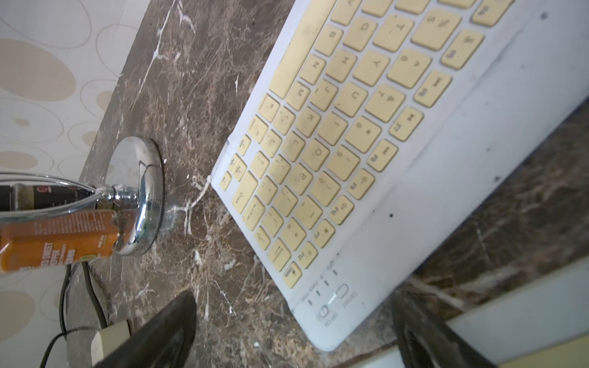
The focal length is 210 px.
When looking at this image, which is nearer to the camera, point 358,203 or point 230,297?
point 358,203

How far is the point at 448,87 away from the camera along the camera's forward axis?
0.286 feet

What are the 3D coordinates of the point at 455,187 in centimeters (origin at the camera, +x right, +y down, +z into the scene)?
(6.6, 0.2, 8.4)

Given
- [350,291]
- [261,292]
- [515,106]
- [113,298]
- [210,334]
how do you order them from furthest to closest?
1. [113,298]
2. [210,334]
3. [261,292]
4. [350,291]
5. [515,106]

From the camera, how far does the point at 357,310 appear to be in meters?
0.103

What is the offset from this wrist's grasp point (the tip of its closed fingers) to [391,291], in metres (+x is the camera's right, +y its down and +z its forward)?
(0.045, -0.003, 0.001)

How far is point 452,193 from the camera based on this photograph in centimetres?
8.5

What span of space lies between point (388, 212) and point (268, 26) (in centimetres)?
15.5

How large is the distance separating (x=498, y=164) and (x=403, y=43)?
65mm

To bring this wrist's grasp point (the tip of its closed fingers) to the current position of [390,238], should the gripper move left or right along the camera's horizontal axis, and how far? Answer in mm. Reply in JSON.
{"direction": "right", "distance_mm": 45}

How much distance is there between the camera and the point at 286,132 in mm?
137

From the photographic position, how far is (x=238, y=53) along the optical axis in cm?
17.9

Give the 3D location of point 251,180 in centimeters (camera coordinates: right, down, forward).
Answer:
(-3.1, -0.2, 15.4)

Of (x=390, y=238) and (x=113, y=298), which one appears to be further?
(x=113, y=298)

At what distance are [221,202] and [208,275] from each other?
62 millimetres

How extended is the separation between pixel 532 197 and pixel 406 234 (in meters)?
0.044

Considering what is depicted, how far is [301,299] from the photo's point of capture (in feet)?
0.399

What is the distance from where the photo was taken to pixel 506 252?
0.078 metres

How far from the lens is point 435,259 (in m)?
0.091

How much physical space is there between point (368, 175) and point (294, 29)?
0.106m

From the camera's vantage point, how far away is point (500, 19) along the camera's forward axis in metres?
0.079

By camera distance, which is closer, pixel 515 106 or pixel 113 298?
pixel 515 106

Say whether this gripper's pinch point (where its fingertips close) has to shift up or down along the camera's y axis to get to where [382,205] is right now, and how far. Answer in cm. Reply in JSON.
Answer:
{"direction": "up", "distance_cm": 4.0}

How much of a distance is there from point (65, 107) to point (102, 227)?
0.349m

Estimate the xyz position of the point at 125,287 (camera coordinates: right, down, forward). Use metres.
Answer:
(-0.240, 0.140, 0.293)

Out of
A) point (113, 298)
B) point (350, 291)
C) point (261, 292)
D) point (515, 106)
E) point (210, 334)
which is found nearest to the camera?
point (515, 106)

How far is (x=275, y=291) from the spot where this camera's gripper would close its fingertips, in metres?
0.049
